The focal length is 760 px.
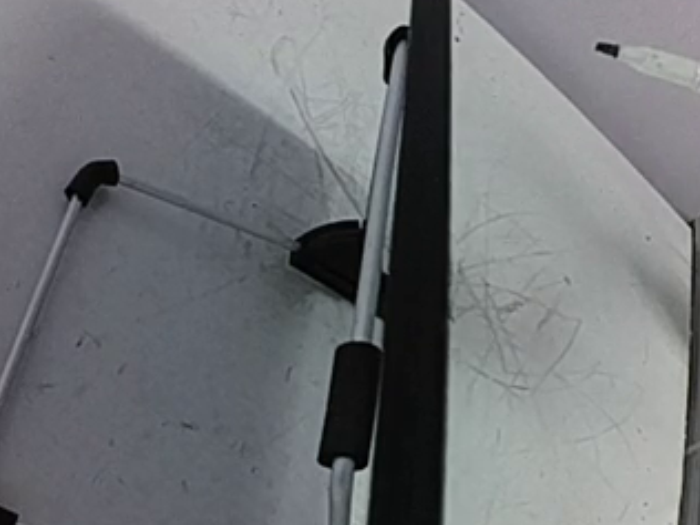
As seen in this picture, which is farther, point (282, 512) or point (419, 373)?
point (282, 512)

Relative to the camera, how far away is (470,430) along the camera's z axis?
351 mm

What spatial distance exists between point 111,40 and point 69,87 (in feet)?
0.148

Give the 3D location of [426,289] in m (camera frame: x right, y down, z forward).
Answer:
(0.008, 0.003, 0.074)

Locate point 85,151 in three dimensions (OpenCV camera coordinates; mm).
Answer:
(-114, -49, 311)

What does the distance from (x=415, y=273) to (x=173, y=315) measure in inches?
9.12

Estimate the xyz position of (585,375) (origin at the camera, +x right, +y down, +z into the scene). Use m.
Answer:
(0.140, 0.066, 0.428)

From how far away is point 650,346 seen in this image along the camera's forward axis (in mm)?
490

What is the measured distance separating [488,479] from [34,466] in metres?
0.206

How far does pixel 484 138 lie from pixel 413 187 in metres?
0.439

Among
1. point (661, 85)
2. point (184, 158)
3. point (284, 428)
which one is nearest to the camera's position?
point (284, 428)

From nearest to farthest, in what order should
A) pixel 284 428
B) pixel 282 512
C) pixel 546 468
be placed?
pixel 282 512, pixel 284 428, pixel 546 468

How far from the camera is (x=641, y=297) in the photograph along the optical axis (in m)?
0.519

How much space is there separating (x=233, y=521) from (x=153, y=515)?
0.101 feet

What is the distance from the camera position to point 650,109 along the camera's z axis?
645 mm

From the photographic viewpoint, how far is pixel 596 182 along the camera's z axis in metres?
0.573

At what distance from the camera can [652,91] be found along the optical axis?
635 millimetres

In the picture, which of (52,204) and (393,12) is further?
(393,12)

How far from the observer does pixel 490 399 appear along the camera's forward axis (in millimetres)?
370

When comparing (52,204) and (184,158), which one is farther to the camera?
(184,158)

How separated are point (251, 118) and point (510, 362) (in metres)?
0.187

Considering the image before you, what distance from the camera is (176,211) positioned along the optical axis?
1.058 feet

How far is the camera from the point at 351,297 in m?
0.350
